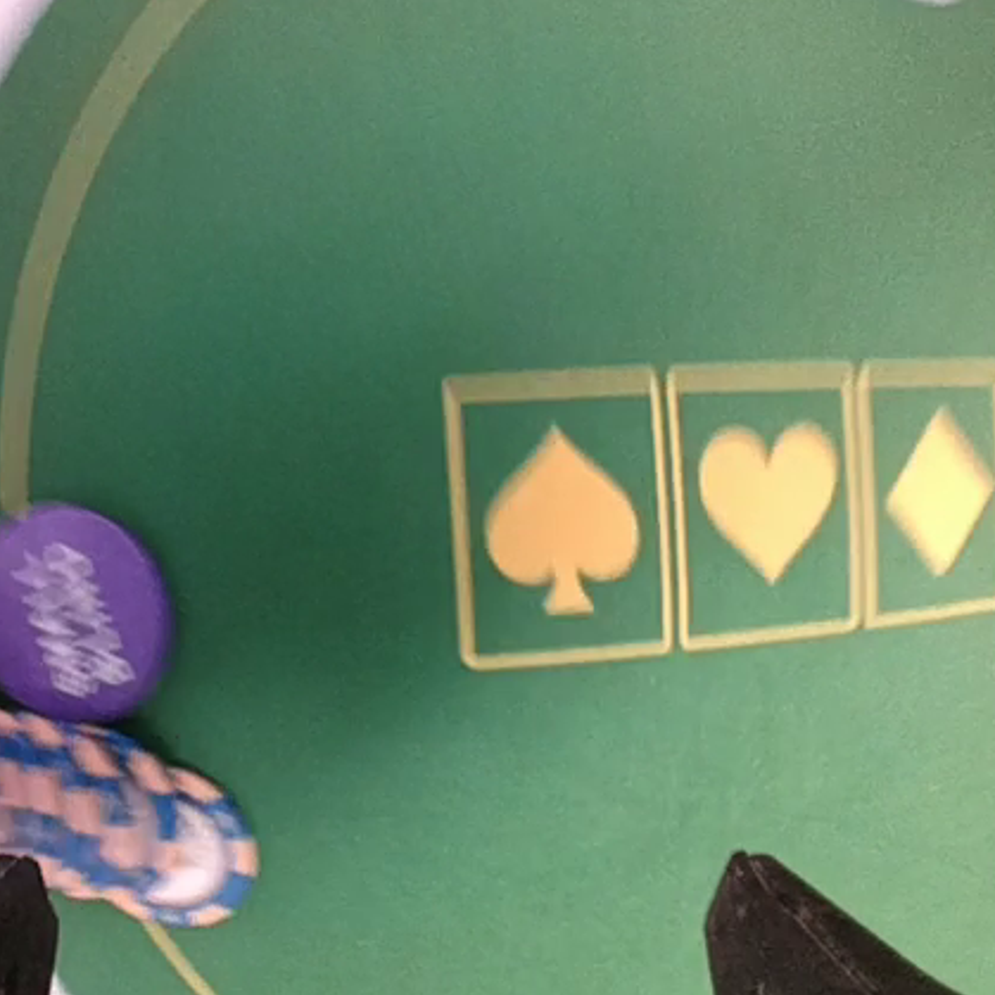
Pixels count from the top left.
If the end effector travels 5.4 centimetres straight along where it's pointed, does it stop short of the purple disc at (70,616)? Return a boolean. -> True
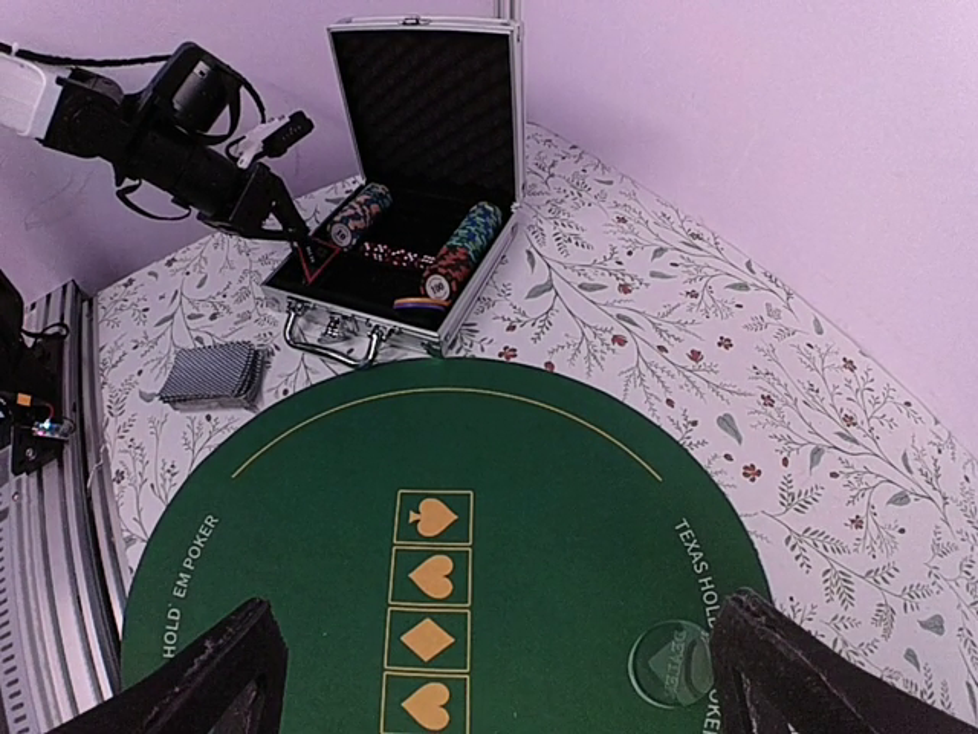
If the end effector travels 76 centimetres straight along where it's pointed, does it stop short of the metal case at (344,320)? Return a boolean. -> False
